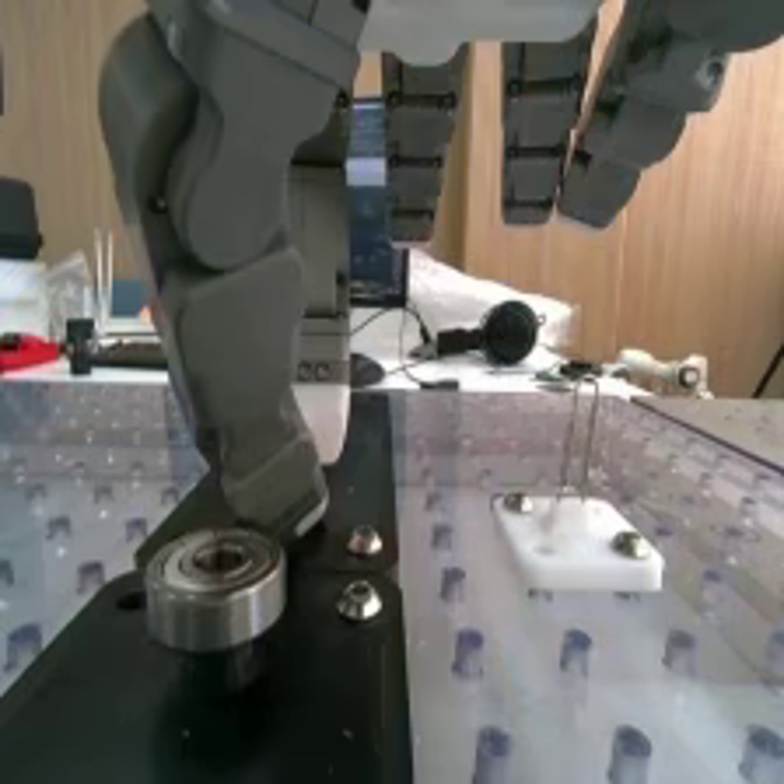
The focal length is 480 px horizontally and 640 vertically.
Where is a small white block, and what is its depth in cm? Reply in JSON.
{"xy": [575, 547], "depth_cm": 13.6}
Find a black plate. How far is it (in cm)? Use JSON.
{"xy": [351, 701], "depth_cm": 8.2}
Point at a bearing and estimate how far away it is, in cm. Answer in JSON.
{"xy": [215, 593], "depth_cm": 7.8}
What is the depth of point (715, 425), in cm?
30.1
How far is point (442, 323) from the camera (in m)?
1.055
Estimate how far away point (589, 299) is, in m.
2.554
